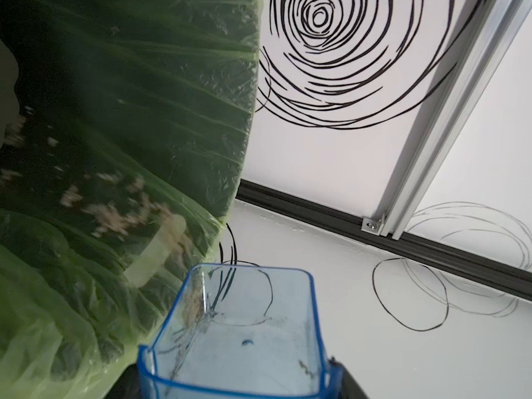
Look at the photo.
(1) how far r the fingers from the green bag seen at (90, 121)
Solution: About 22.3 centimetres from the green bag seen at (90, 121).
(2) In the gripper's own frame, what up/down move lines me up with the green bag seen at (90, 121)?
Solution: In the end effector's frame, the vertical correction needed to align with the green bag seen at (90, 121) is 3.3 centimetres up.
